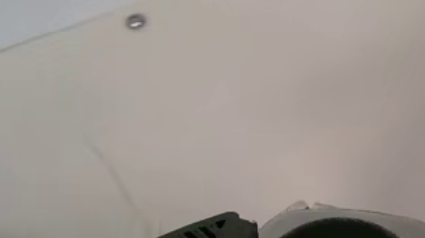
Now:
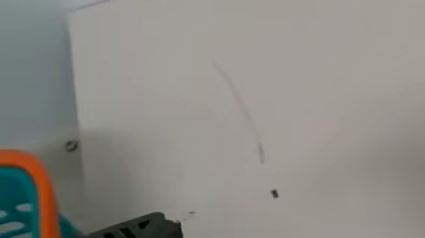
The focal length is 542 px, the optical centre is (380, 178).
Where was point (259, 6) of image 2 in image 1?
[132, 65]
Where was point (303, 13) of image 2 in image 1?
[183, 69]
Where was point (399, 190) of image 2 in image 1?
out of view
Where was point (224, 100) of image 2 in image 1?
[102, 181]
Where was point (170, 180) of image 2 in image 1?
out of view
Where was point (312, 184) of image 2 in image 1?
out of view
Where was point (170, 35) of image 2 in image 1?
[31, 108]
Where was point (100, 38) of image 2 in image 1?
out of view
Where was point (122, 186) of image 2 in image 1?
out of view
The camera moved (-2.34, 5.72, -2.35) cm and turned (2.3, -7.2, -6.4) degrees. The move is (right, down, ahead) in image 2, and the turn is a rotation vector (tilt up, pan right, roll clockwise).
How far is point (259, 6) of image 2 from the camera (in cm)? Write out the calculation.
Same point in image 1: (132, 65)
Lens distortion: small
With the camera's turn undone = (132, 65) rotated by (-2.3, 7.2, 6.4) degrees = (224, 70)
Disparity in y = 70 − 6 = 64 px
Pixels from centre = 70 − 178 = -108 px
Depth = (focal length × move down − pixels from centre × move ahead) ÷ disparity = (542 × 5.72 − (-108) × (-2.35)) ÷ 64 = (3100.24 − 253.8) ÷ 64 = 2846.44 ÷ 64 = 44.5 cm
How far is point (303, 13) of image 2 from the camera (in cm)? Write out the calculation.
Same point in image 1: (183, 69)
Lens distortion: small
With the camera's turn undone = (183, 69) rotated by (-2.3, 7.2, 6.4) degrees = (270, 78)
Disparity in y = 78 − 13 = 65 px
Pixels from centre = 78 − 178 = -100 px
Depth = (focal length × move down − pixels from centre × move ahead) ÷ disparity = (542 × 5.72 − (-100) × (-2.35)) ÷ 65 = (3100.24 − 235) ÷ 65 = 2865.24 ÷ 65 = 44.1 cm
